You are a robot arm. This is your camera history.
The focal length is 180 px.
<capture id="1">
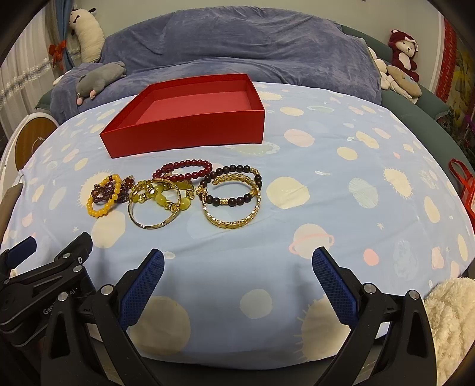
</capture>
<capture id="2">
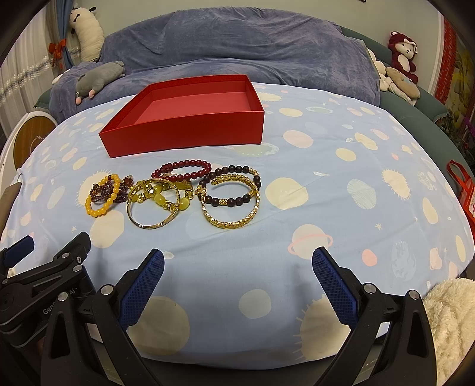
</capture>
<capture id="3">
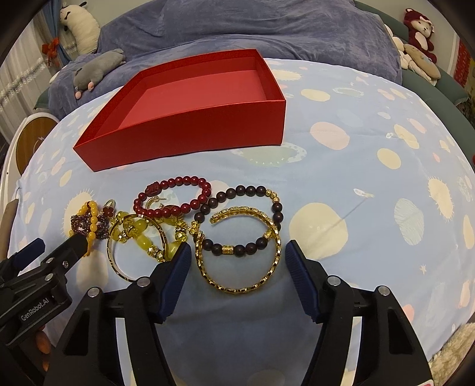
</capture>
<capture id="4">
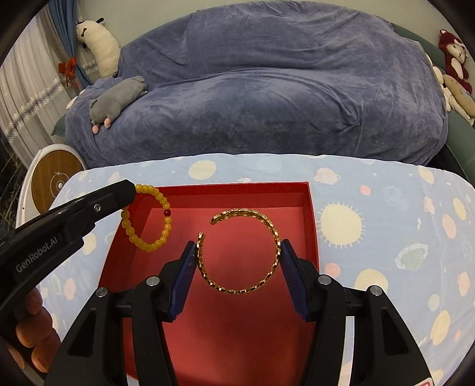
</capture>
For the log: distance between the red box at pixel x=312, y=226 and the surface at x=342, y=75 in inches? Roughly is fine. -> 36 in
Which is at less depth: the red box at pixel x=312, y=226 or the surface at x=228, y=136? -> The red box at pixel x=312, y=226
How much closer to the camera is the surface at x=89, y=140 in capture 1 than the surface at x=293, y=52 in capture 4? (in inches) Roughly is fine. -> 16 in
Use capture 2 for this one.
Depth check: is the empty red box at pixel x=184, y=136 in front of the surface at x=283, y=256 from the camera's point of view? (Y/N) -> N
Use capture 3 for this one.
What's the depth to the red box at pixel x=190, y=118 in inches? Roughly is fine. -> 6 in
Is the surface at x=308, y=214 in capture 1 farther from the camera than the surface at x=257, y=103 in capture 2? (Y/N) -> N
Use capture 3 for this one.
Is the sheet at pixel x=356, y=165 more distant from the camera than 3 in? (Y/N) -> Y
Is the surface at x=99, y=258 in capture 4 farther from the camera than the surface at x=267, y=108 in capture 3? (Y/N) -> Y
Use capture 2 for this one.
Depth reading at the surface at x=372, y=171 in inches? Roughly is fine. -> 9 in
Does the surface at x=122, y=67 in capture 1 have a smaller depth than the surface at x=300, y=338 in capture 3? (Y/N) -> N
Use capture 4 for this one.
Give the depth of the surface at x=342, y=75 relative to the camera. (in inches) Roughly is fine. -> 25 in
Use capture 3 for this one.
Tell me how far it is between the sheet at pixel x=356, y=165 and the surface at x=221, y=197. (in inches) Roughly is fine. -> 5 in
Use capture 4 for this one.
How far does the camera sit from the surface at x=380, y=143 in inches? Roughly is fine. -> 23 in
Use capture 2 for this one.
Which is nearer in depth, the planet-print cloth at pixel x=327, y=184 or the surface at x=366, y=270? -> The surface at x=366, y=270
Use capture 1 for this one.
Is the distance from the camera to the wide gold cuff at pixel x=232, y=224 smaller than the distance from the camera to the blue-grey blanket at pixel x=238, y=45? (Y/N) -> Y
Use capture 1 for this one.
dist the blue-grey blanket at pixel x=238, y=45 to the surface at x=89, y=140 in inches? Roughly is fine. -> 46 in
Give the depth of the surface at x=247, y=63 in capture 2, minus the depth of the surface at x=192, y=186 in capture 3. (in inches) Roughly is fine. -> 26 in
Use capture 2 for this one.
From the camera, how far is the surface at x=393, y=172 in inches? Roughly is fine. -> 9 in
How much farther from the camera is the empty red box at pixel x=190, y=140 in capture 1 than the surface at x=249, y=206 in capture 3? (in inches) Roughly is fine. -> 4 in
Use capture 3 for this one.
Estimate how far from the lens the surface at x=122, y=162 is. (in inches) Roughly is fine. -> 7 in
